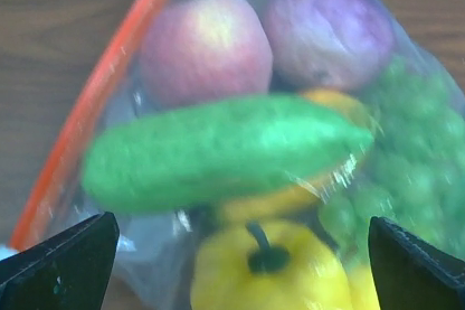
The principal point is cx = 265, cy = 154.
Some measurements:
1. Give the coordinates of the yellow pepper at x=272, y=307 relative to where the fingertips meet when the gripper is closed, in millimetres, camera axes x right, y down, z forward.
[11, 39, 32]
2. where's the green cucumber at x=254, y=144 relative to the fingertips? xyz in millimetres, axes x right, y down, z forward
[4, -28, 32]
